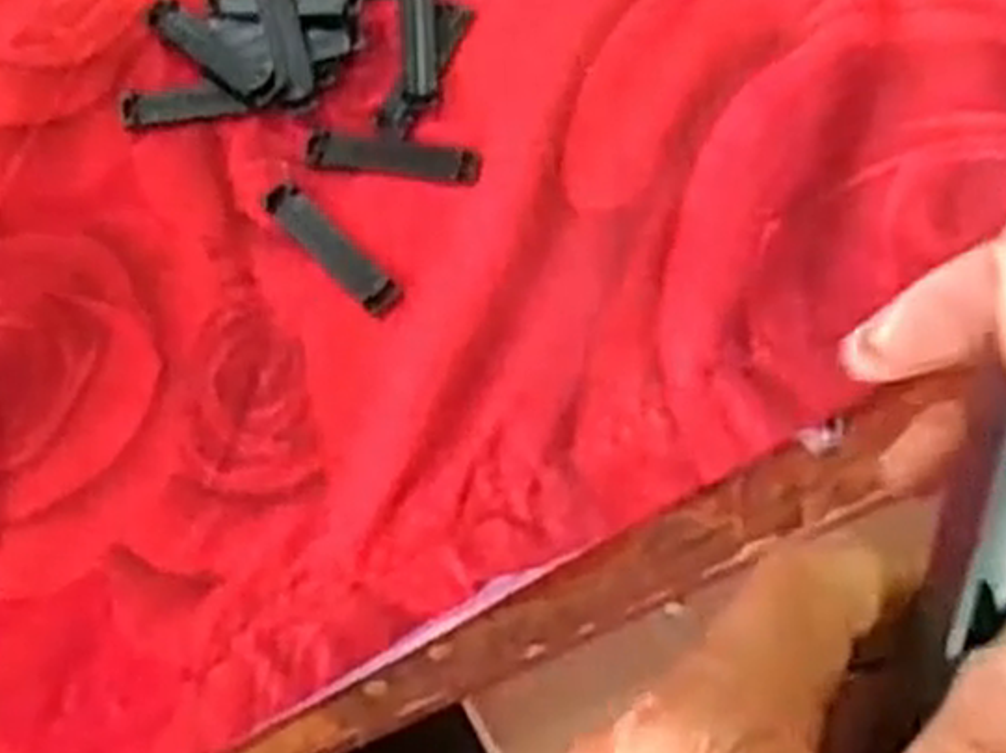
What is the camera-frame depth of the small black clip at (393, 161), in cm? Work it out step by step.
Opposite edges: (306, 147), (480, 166)
Actual size across the view ≈ 4.6 cm
Apparent size = √((480 - 306)² + (166 - 147)²) = 175 px
Focal length ≈ 1460 px
Distance from the camera = focal length · actual size / apparent size = 1460 · 4.6 / 175 = 38.4 cm
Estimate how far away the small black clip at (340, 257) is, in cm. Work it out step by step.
Opposite edges: (271, 189), (391, 308)
Actual size across the view ≈ 4.3 cm
Apparent size = √((391 - 271)² + (308 - 189)²) = 169 px
Distance from the camera = focal length · actual size / apparent size = 1460 · 4.3 / 169 = 37.1 cm
